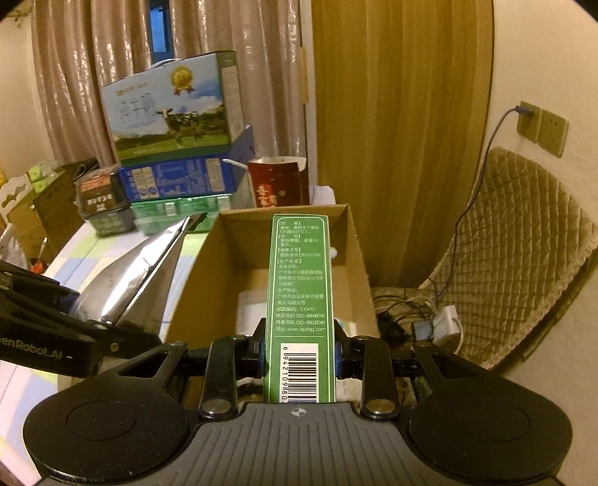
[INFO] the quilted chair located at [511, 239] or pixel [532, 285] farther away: the quilted chair located at [511, 239]
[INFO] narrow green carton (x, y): [299, 284]
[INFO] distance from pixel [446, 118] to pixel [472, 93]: 0.117 m
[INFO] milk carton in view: 1
